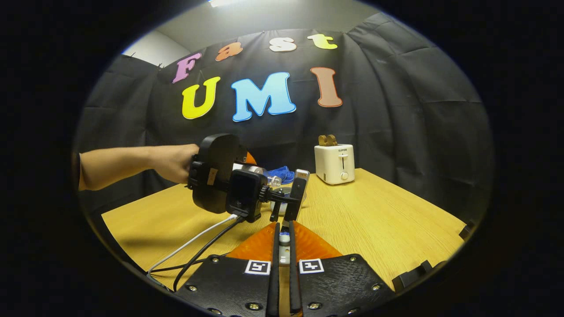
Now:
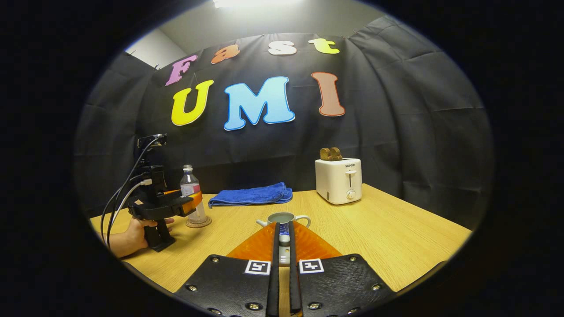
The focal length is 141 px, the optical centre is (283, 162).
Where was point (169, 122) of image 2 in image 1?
[180, 116]
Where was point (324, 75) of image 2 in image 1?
[322, 70]
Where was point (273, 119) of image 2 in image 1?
[277, 110]
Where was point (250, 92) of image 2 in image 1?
[254, 87]
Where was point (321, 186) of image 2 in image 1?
[320, 168]
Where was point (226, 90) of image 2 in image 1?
[233, 85]
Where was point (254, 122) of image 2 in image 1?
[260, 114]
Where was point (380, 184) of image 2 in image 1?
[375, 169]
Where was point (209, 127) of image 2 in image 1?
[219, 120]
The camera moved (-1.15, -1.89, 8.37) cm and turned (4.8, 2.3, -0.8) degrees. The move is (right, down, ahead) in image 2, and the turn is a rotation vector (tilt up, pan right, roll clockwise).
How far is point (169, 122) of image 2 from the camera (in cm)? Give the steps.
Same point in image 1: (180, 116)
Lens distortion: too large to triangulate
Depth ≈ 61.2 cm
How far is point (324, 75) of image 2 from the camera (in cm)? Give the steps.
Same point in image 1: (322, 70)
Lens distortion: too large to triangulate
Depth ≈ 62.0 cm
